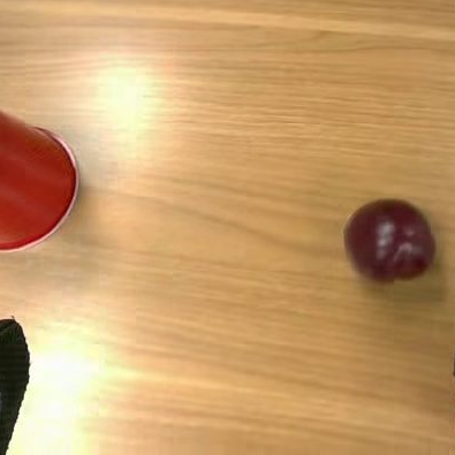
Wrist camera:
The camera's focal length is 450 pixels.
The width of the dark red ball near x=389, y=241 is 5 cm.
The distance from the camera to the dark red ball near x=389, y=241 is 26 cm.
